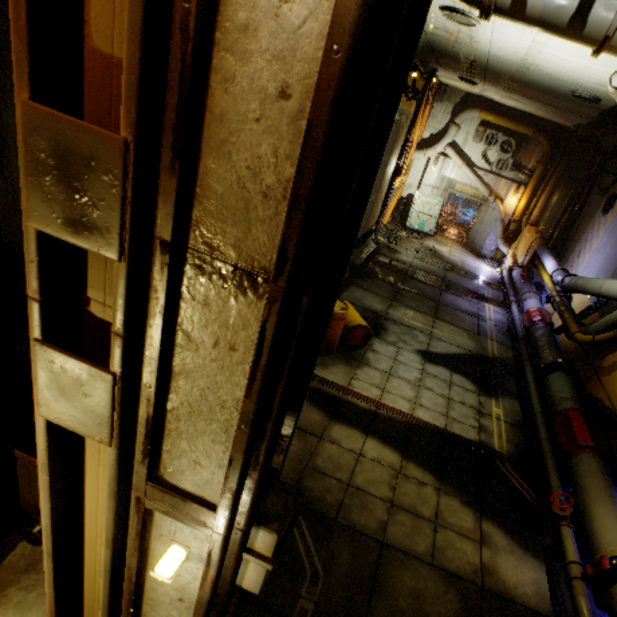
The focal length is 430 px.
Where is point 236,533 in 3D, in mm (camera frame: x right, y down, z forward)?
(-392, 1264, 2371)

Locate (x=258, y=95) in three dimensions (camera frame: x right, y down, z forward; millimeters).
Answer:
(-155, -696, 1509)

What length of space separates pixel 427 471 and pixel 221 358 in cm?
652

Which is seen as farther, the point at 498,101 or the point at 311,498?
the point at 498,101

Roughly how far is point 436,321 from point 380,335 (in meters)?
2.93

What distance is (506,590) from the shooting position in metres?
5.53

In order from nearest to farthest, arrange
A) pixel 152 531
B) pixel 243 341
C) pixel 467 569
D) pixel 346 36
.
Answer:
pixel 346 36 < pixel 243 341 < pixel 152 531 < pixel 467 569

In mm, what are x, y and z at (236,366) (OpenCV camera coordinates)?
(-308, 267, 1940)

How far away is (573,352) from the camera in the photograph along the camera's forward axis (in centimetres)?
1280

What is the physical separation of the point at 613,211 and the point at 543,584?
13625 mm

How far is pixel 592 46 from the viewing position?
518cm

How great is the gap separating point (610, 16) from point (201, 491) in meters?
6.54

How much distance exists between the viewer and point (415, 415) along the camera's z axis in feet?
28.6

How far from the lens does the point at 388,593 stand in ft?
17.0

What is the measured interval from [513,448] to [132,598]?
26.1 ft

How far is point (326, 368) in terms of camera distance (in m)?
9.50

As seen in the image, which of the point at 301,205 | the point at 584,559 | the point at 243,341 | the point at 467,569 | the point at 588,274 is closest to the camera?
the point at 301,205

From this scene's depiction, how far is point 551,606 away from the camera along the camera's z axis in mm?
5448

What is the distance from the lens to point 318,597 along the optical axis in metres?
4.99

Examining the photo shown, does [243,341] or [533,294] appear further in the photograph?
[533,294]

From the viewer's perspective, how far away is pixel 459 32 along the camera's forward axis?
395 inches

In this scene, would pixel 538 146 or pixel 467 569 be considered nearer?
pixel 467 569

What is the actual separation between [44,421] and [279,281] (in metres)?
1.65
